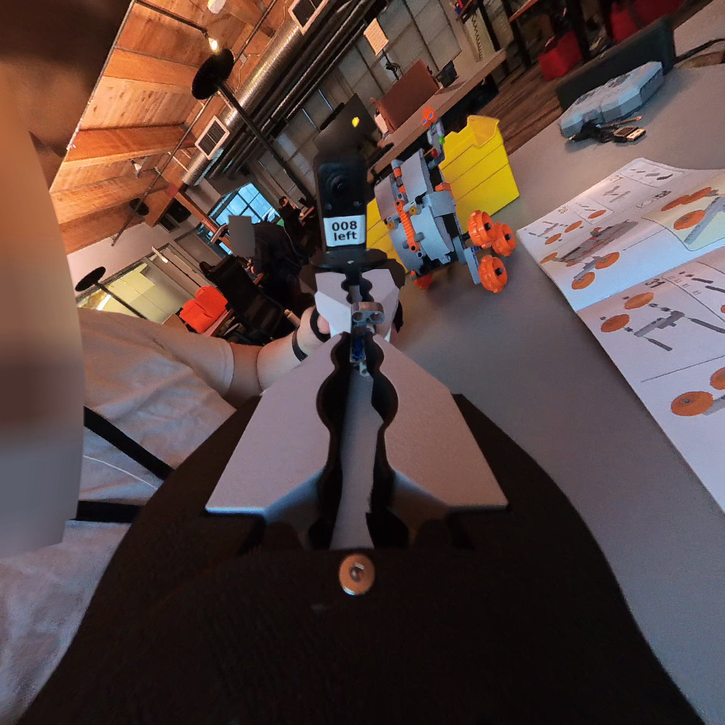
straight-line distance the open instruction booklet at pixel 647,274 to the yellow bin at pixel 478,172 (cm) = 28.3
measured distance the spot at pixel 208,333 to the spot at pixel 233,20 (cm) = 535.2
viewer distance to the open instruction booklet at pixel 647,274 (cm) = 21.6
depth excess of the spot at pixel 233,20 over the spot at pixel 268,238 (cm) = 152.5
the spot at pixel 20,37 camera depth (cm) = 209.1
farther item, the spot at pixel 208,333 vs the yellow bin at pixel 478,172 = spot at pixel 208,333
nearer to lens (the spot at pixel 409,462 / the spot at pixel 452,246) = spot at pixel 409,462
